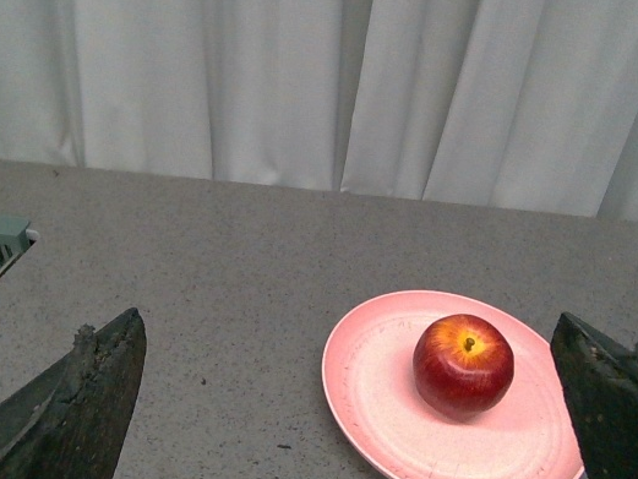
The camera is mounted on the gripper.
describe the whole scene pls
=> A pink plate holding a red apple sits on a speckled dark grey surface, toward the right. Dark gripper fingers come in at the lower left and right, and part of a grey-green object shows at the left edge. A whitish curtain hangs across the back.
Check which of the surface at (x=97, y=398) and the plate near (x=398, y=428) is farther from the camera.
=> plate near (x=398, y=428)
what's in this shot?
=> A red apple on a pink plate, sitting on a dark grey surface with a pale curtain behind it.
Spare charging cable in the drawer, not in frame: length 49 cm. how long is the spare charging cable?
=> It's 49 cm long.
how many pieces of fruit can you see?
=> There's one.
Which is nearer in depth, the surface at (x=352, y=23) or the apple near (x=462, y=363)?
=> apple near (x=462, y=363)
